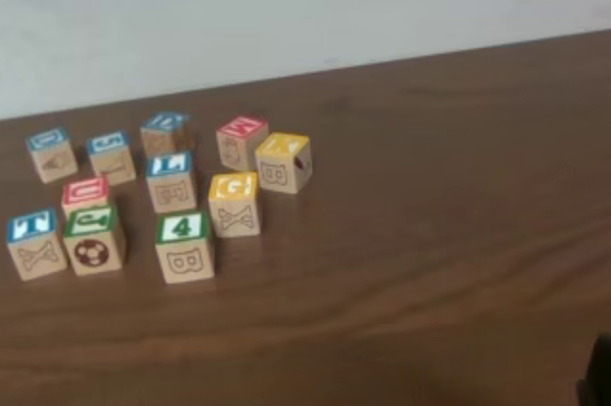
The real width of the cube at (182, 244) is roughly 3 cm.
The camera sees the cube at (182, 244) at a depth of 36 cm.
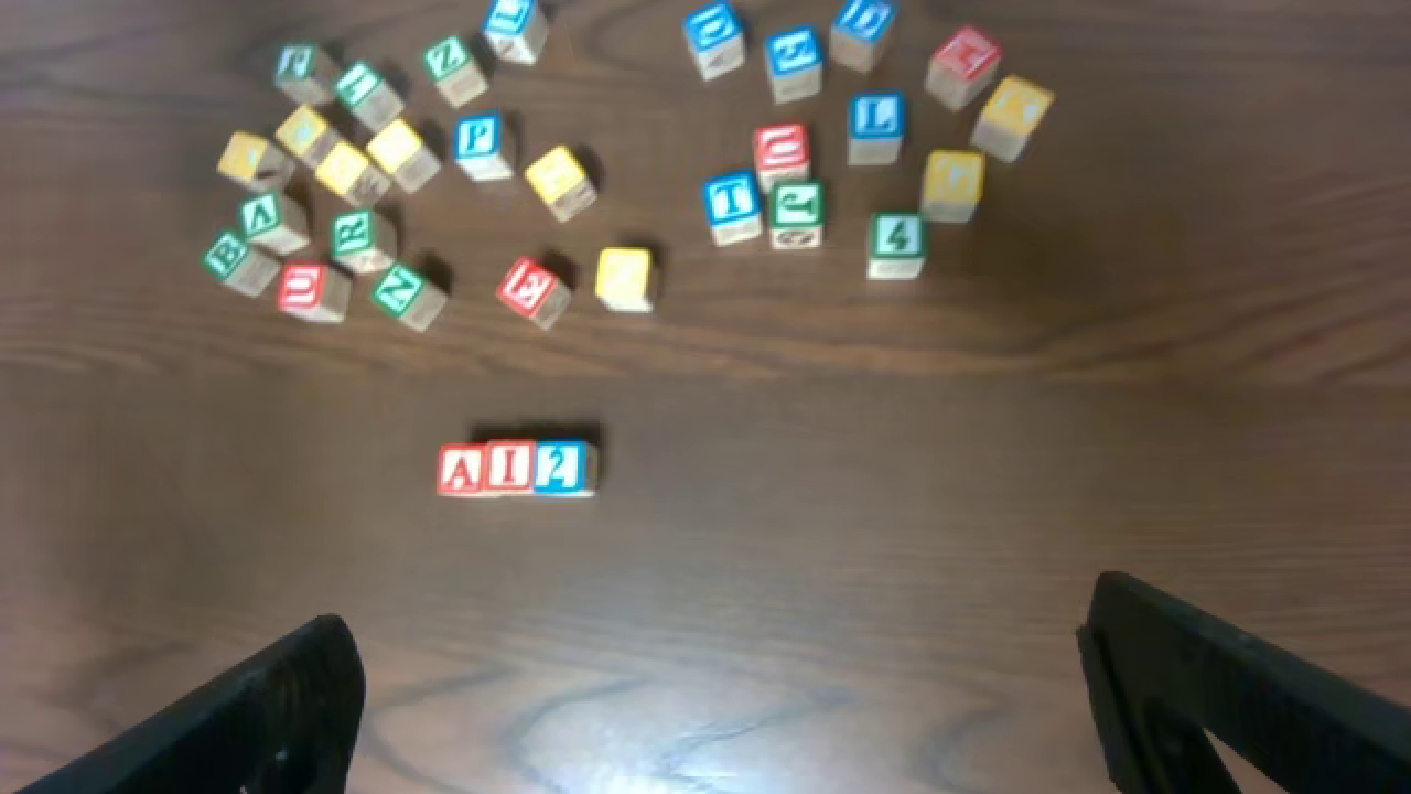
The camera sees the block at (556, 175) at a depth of 46 cm.
